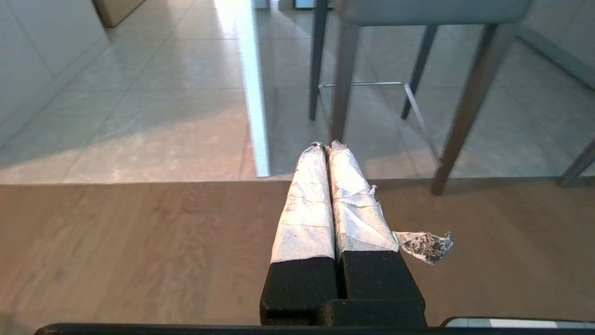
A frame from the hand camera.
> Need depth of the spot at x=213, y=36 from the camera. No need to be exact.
The camera sees the spot at x=213, y=36 at a depth of 1.8 m.
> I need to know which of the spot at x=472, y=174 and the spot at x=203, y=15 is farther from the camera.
Of the two, the spot at x=472, y=174 and the spot at x=203, y=15, the farther is the spot at x=203, y=15.
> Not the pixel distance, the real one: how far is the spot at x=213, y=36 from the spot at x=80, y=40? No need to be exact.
Measured in 3D, the distance from the spot at x=213, y=36 to the spot at x=80, y=40 is 0.7 m.
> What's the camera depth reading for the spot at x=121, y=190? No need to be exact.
The distance between the lens and the spot at x=121, y=190 is 1.0 m.
